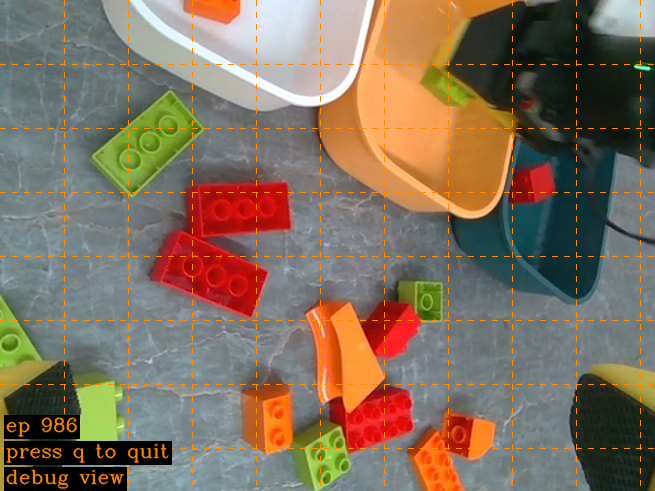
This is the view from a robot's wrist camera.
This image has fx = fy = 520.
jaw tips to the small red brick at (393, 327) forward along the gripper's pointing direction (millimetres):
227
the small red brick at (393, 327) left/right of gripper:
right
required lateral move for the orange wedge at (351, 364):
right
